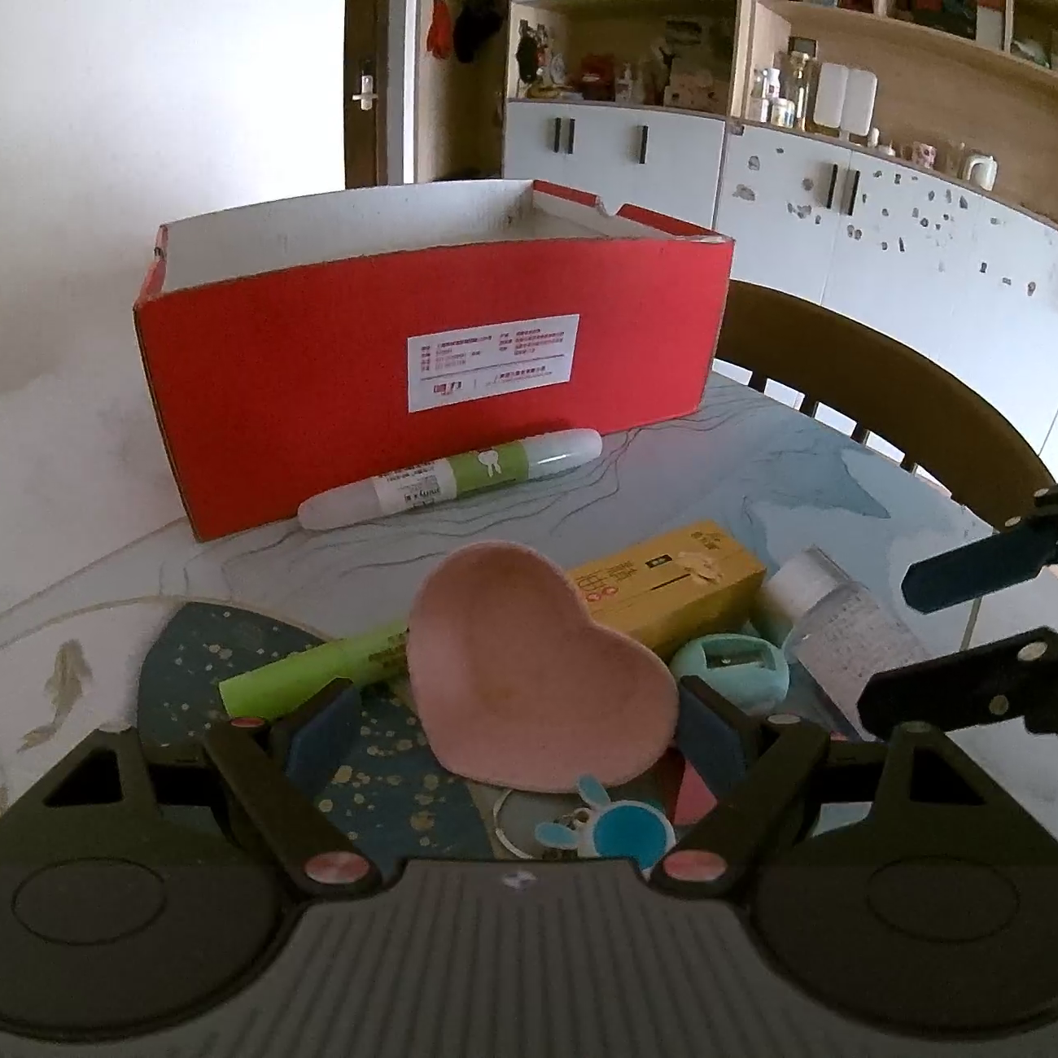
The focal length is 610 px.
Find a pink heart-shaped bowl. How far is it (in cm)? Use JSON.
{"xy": [530, 696], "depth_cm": 15.1}
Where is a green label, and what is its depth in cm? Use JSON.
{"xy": [498, 465], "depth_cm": 25.4}
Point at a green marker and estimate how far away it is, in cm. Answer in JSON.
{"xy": [268, 692], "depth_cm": 16.2}
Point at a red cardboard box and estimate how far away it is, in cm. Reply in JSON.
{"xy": [321, 343], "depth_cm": 20.0}
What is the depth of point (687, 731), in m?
0.123
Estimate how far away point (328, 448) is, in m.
0.231
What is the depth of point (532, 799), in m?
0.156
